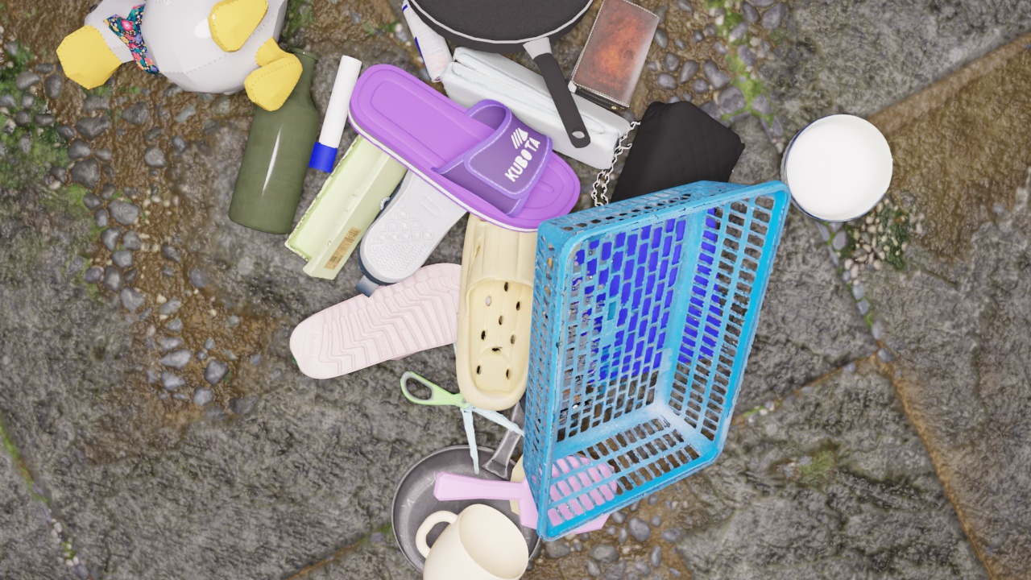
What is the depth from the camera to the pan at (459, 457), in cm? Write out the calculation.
Opposite edges: (521, 399), (418, 569)
True size across the view ≈ 23.9 cm
Apparent size = sqrt((521 - 418)^2 + (569 - 399)^2) = 199 px
Focal length ≈ 740 px
Depth = focal length * true size / apparent size = 740 * 23.9 / 199 = 88.9 cm
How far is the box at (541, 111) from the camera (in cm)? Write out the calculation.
Opposite edges: (447, 64), (614, 146)
True size across the view ≈ 20.5 cm
Apparent size = sqrt((614 - 447)^2 + (146 - 64)^2) = 186 px
Depth = focal length * true size / apparent size = 740 * 20.5 / 186 = 81.6 cm
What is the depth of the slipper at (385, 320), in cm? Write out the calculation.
Opposite edges: (288, 344), (460, 294)
True size across the view ≈ 20.9 cm
Apparent size = sqrt((460 - 288)^2 + (344 - 294)^2) = 179 px
Depth = focal length * true size / apparent size = 740 * 20.9 / 179 = 86.4 cm
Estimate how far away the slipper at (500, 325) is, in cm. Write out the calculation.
Opposite edges: (500, 227), (488, 409)
True size across the view ≈ 20.5 cm
Apparent size = sqrt((500 - 488)^2 + (409 - 227)^2) = 182 px
Depth = focal length * true size / apparent size = 740 * 20.5 / 182 = 83.4 cm
